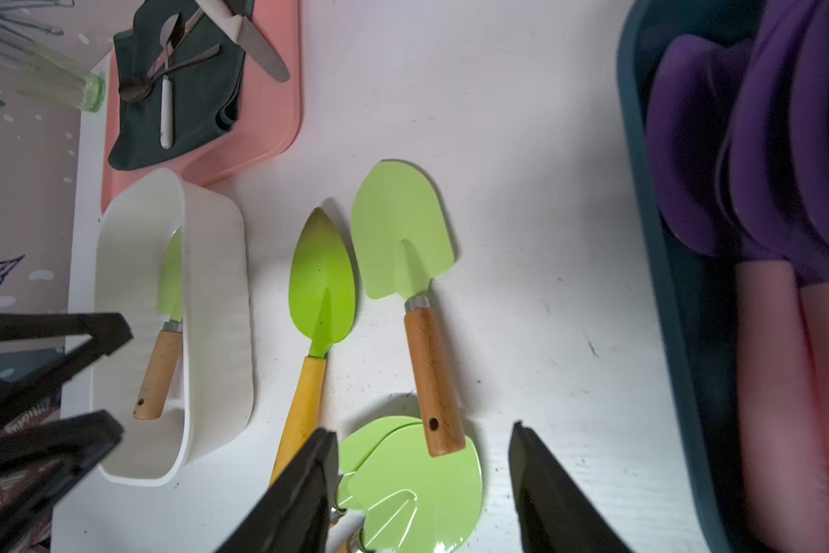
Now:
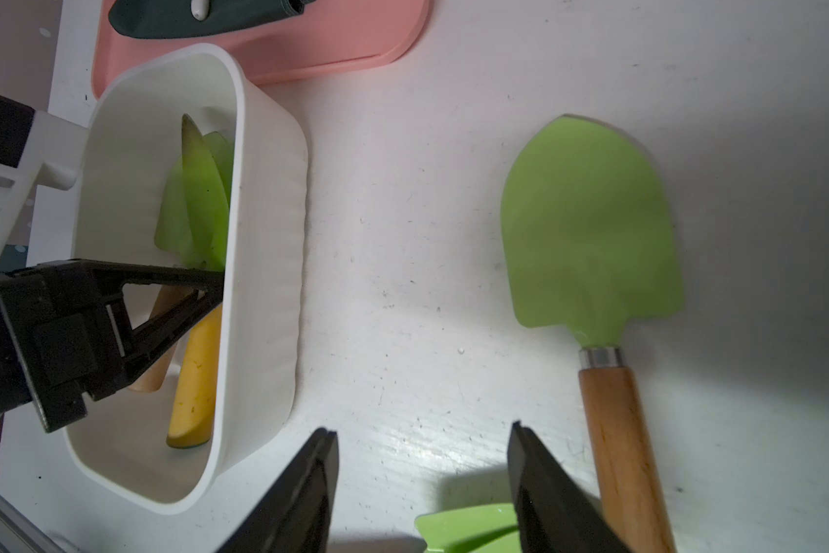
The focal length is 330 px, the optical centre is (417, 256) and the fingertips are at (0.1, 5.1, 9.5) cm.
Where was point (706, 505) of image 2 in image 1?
[493, 386]
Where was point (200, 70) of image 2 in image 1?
[162, 185]
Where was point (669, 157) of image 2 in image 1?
[437, 172]
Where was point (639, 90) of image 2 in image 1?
[417, 135]
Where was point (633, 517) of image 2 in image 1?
[425, 395]
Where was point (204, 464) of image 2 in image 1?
[180, 442]
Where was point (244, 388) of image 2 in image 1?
[205, 386]
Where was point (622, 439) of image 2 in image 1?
[419, 350]
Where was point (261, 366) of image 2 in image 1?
[218, 370]
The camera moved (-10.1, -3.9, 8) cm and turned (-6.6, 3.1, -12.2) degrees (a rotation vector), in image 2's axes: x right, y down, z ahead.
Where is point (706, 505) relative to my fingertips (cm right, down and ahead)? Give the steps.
Match in image 1: (493, 386)
Lens distortion: small
With the camera's turn undone = (493, 386) rotated by (6.6, -3.1, 12.2) degrees = (448, 354)
Parallax in x = 448 - 706 = -258 px
Pixels from centre = 448 - 417 = 31 px
Depth = (focal length * move right - pixels from centre * move ahead) / parallax = (330 * (-10.1) - 31 * 8) / (-258) = (-3333 - 248) / (-258) = -3581 / (-258) = 13.9 cm
Right of the camera ≈ 12.2 cm
Down from the camera ≈ 9.8 cm
Offset = (right, down, depth) - fingertips = (12.2, 9.8, 13.9) - (0.1, 5.1, 9.5) = (12.1, 4.7, 4.4) cm
Between the fingers? no
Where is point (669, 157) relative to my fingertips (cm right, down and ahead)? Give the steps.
Match in image 1: (437, 172)
Lens distortion: small
With the camera's turn undone = (437, 172) rotated by (6.6, -3.1, 12.2) degrees = (442, 135)
Parallax in x = 442 - 669 = -227 px
Pixels from centre = 442 - 417 = 25 px
Depth = (focal length * move right - pixels from centre * move ahead) / parallax = (330 * (-10.1) - 25 * 8) / (-227) = (-3333 - 200) / (-227) = -3533 / (-227) = 15.6 cm
Right of the camera ≈ 11.9 cm
Down from the camera ≈ -4.4 cm
Offset = (right, down, depth) - fingertips = (11.9, -4.4, 15.6) - (0.1, 5.1, 9.5) = (11.8, -9.5, 6.1) cm
Between the fingers? no
